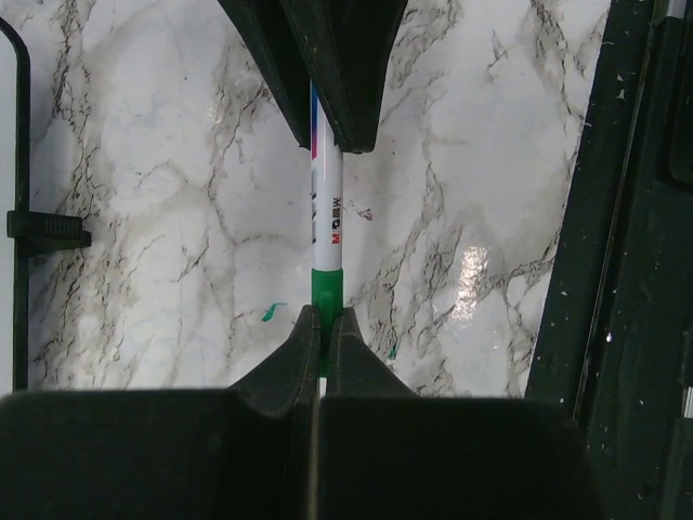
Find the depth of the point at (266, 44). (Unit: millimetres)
Depth: 113 millimetres.
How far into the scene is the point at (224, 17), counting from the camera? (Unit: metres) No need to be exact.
Close to 0.26 metres.
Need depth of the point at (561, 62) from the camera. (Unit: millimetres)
That's 257 millimetres.
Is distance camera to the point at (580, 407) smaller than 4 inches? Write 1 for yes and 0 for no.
0
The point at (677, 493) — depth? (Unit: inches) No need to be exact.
I'd say 8 inches.
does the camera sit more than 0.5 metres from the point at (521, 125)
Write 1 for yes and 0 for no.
0
